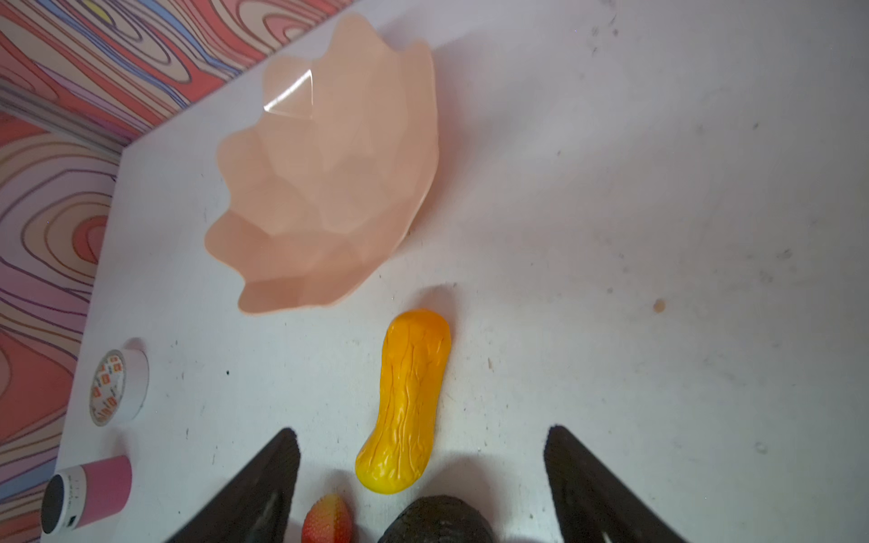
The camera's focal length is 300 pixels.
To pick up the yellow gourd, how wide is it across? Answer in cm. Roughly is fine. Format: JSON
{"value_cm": 4}
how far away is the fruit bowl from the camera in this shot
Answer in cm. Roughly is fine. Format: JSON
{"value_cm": 32}
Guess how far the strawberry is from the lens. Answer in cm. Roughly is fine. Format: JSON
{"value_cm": 23}
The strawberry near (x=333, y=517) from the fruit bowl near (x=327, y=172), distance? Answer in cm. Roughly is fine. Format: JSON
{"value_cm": 29}
